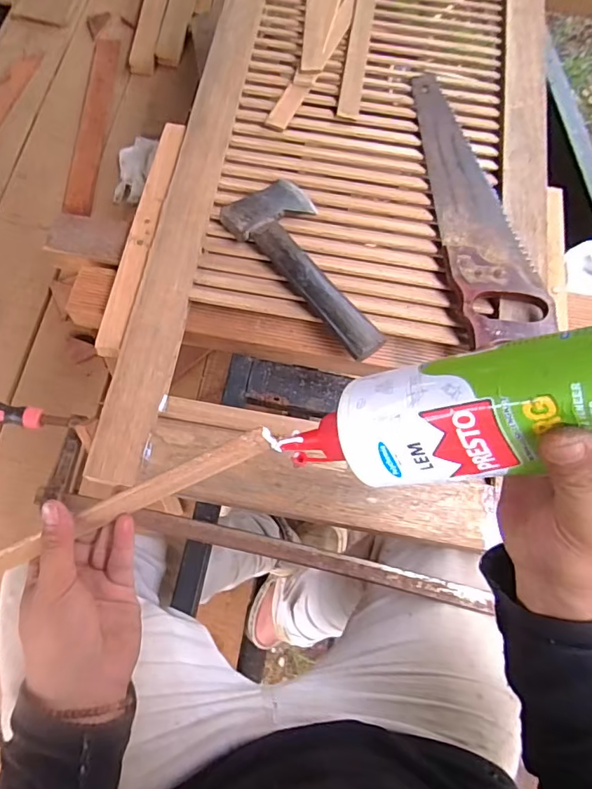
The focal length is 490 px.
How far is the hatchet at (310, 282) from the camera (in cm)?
62.1
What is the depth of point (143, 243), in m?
0.638
